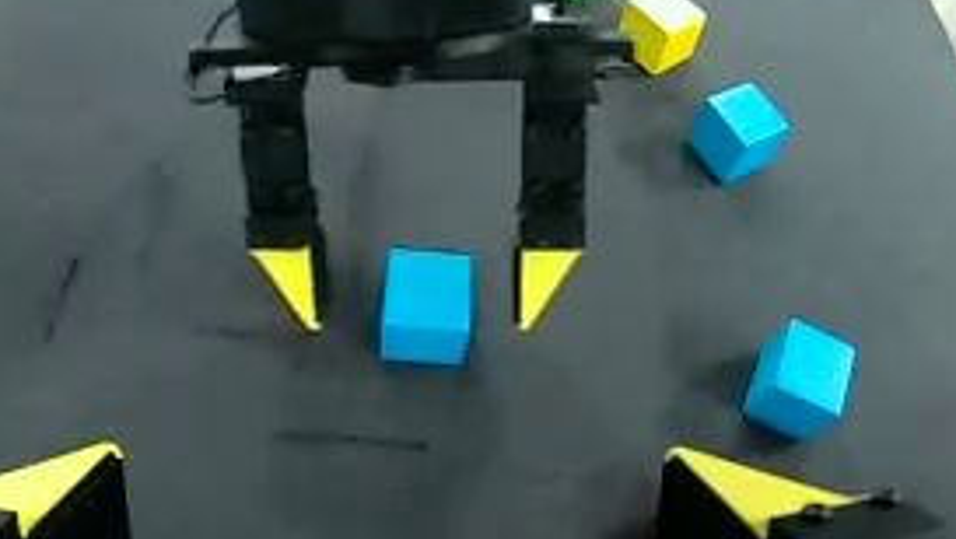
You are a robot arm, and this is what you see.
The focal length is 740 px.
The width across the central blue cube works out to 32 mm.
